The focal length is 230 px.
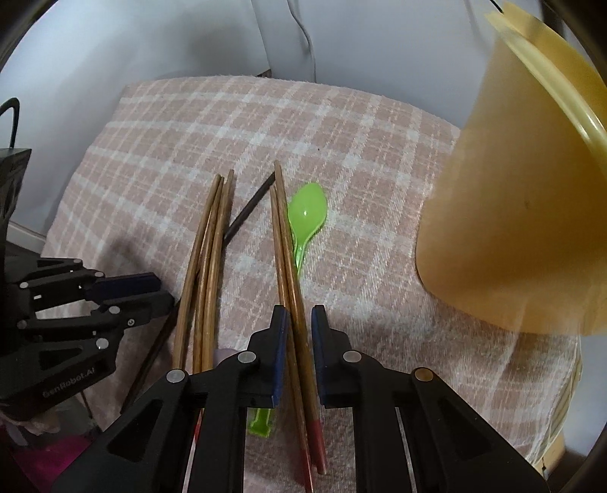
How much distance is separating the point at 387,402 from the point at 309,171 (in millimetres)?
145

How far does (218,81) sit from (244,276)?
0.743 feet

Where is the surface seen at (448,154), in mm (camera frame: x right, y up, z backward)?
(121, 79, -149)

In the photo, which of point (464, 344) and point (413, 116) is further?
point (413, 116)

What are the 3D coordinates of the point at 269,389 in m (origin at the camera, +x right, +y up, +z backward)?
(-0.010, -0.045, -0.066)

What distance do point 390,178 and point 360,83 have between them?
23.6 centimetres

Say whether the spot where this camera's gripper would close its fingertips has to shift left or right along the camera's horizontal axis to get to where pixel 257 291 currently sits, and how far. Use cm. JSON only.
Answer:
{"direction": "left", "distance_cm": 2.6}

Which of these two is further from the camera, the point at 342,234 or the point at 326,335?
the point at 342,234

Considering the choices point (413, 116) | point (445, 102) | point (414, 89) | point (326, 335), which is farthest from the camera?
point (414, 89)

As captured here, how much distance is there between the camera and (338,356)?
8.1 cm

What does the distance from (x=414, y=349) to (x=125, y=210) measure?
254mm

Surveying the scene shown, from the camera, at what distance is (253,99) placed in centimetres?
18.5

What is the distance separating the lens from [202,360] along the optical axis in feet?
0.406

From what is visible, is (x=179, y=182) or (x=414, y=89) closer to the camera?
(x=179, y=182)

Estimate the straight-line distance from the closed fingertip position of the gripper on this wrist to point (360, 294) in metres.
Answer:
0.036

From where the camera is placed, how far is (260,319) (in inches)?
5.27

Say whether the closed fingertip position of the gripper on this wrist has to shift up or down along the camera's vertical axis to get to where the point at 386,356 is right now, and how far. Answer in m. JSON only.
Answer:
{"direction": "down", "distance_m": 0.024}

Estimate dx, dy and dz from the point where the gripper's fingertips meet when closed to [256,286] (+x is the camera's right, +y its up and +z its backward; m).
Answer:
(-0.027, 0.015, -0.010)

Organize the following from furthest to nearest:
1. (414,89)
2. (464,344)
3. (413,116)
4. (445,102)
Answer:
(414,89) > (445,102) > (413,116) > (464,344)

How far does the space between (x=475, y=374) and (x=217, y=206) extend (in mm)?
212

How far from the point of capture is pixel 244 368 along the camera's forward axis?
0.071m

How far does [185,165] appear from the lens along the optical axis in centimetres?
17.3

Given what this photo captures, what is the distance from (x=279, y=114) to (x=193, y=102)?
11.0 cm

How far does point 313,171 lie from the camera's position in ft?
0.514

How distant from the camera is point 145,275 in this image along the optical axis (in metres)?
0.137

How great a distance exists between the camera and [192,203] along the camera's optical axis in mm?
162

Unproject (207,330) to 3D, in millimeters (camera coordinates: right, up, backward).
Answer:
(-55, -47, -128)
